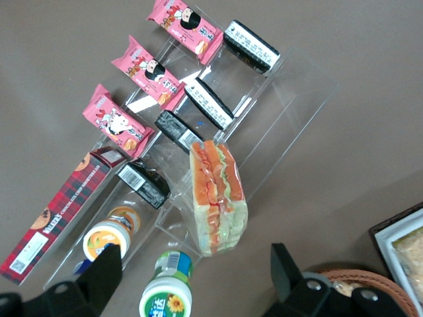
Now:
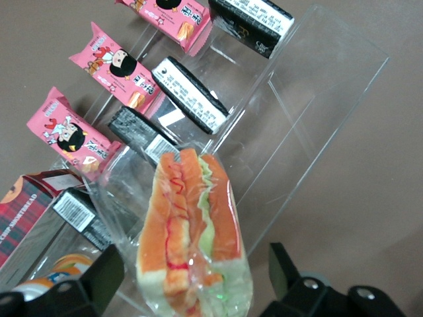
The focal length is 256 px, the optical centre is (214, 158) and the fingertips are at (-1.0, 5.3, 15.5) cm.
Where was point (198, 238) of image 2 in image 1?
[223, 191]
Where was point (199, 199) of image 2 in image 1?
[220, 172]
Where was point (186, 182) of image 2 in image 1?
[211, 162]
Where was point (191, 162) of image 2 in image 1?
[211, 149]
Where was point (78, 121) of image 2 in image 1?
[121, 112]
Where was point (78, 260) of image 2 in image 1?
[126, 210]
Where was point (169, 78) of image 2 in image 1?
[196, 92]
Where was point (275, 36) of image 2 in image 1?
[267, 66]
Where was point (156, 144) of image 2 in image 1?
[186, 135]
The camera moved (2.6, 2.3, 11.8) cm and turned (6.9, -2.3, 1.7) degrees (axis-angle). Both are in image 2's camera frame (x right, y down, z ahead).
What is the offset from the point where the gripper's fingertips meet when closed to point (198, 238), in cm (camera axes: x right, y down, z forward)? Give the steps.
In image 1: (223, 191)
Lens distortion: small
Corrected for the turn = (223, 191) rotated by (-6.9, 2.3, -1.7) degrees = (235, 223)
Disparity in x = 235 - 198 = 37 px
Pixels from centre = 235 - 214 = 21 px
Depth = (focal length * move right - pixels from centre * move ahead) / disparity = (256 * 2.6 - 21 * 11.8) / 37 = (665.6 - 247.8) / 37 = 417.8 / 37 = 11.3 cm
Right of the camera = (x - centre x) * depth / focal length = (198 - 214) * 11.3 / 256 = -0.7 cm
Down from the camera = (y - centre y) * depth / focal length = (238 - 158) * 11.3 / 256 = 3.5 cm
Offset = (right, down, depth) - fingertips = (-0.7, 3.5, 11.3) - (-1.0, 5.3, 15.5) = (0.3, -1.8, -4.2) cm
Between the fingers? no
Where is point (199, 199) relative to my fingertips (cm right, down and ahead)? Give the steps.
In image 1: (220, 172)
Lens distortion: small
Corrected for the turn = (220, 172) rotated by (-6.9, 2.3, -1.7) degrees = (231, 203)
Disparity in x = 231 - 199 = 32 px
Pixels from centre = 231 - 214 = 17 px
Depth = (focal length * move right - pixels from centre * move ahead) / disparity = (256 * 2.6 - 17 * 11.8) / 32 = (665.6 - 200.6) / 32 = 465 / 32 = 14.5 cm
Right of the camera = (x - centre x) * depth / focal length = (199 - 214) * 14.5 / 256 = -0.8 cm
Down from the camera = (y - centre y) * depth / focal length = (199 - 158) * 14.5 / 256 = 2.3 cm
Offset = (right, down, depth) - fingertips = (-0.8, 2.3, 14.5) - (-1.0, 5.3, 15.5) = (0.2, -3.0, -1.0) cm
Between the fingers? no
